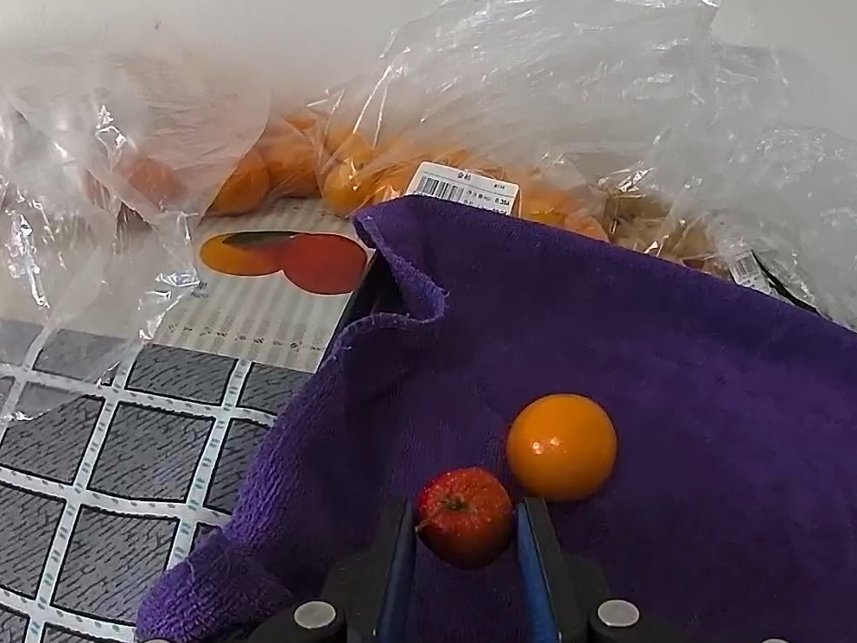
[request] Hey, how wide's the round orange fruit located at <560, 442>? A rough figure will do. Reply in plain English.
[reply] A gripper closing on the round orange fruit located at <560, 442> needs an opening of about 34 millimetres.
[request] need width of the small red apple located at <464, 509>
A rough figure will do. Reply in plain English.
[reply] The real width of the small red apple located at <464, 509> is roughly 22 millimetres.
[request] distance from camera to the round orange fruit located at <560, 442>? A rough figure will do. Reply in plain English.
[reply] The round orange fruit located at <560, 442> appears at a camera distance of 152 millimetres.
